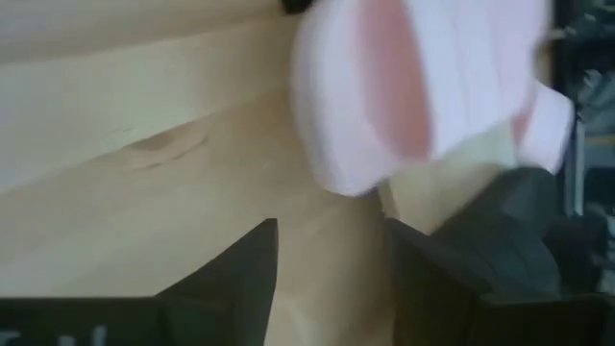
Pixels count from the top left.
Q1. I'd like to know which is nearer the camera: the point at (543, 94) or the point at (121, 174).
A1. That would be the point at (121, 174).

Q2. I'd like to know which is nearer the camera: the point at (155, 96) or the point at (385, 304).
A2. That would be the point at (155, 96).

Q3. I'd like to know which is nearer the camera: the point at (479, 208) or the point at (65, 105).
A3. That would be the point at (65, 105).

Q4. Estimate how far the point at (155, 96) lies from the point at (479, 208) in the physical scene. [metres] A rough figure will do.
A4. Roughly 0.25 metres.

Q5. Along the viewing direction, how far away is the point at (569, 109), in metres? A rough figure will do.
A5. That's 0.36 metres.

